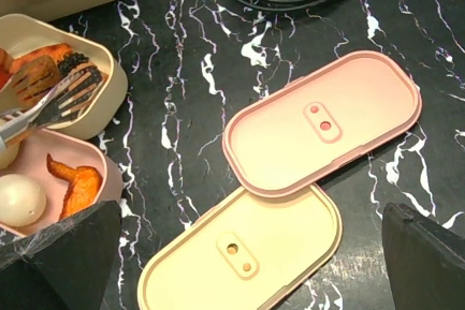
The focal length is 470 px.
The arm's lateral step to align the jaws with the pink lid near <345, 108> is 81mm right.
Relative to the end effector, the white egg near <15, 195> falls on the left.
